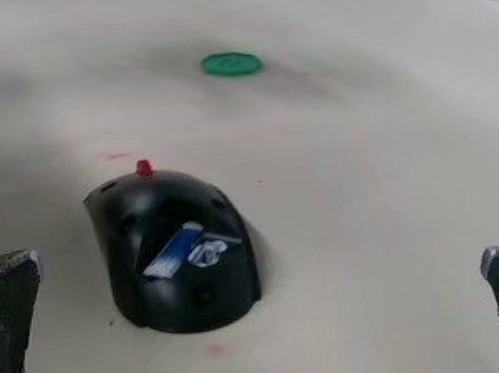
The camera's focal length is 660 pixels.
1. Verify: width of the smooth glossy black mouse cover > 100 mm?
No
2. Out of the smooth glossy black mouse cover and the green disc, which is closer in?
The smooth glossy black mouse cover
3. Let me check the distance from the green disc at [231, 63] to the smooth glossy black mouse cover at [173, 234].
299 mm
